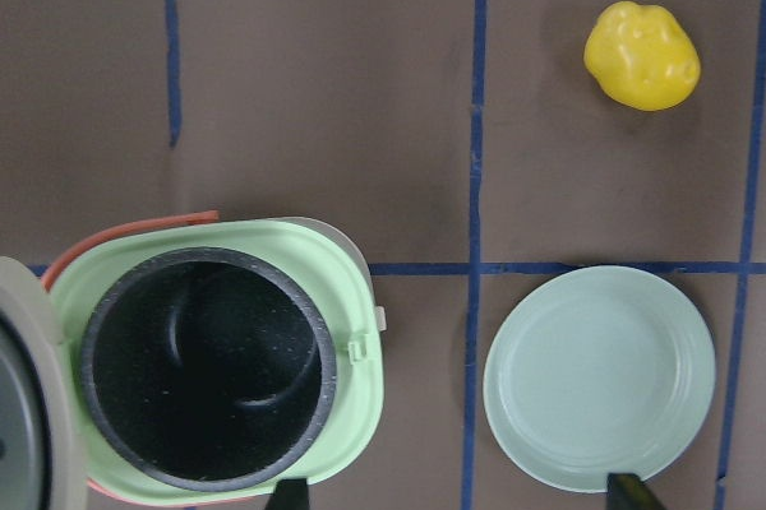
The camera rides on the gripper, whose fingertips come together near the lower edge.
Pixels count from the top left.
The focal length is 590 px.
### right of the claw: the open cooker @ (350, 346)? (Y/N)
N

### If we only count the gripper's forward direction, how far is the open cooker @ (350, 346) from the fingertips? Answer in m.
0.164 metres

